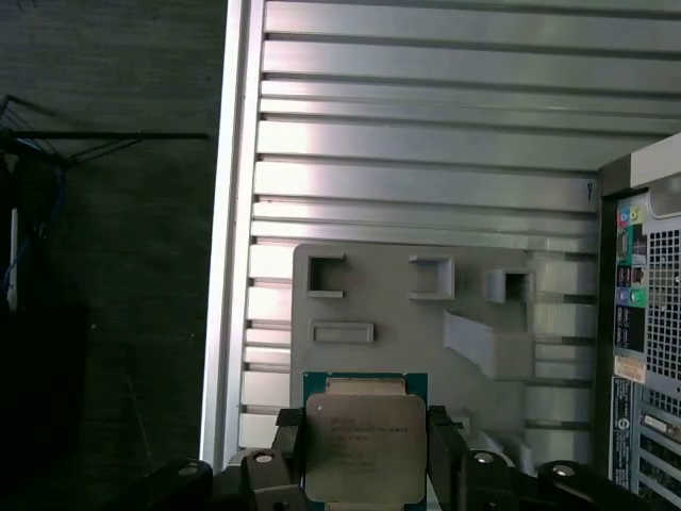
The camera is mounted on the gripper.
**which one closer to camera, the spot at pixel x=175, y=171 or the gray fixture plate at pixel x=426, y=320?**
gray fixture plate at pixel x=426, y=320

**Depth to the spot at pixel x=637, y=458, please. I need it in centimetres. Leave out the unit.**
36.4

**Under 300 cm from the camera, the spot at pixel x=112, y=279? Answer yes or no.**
yes

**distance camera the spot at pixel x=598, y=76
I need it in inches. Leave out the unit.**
15.9

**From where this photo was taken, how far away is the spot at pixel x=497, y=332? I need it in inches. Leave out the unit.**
10.1

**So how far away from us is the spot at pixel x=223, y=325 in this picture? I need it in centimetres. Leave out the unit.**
40.1

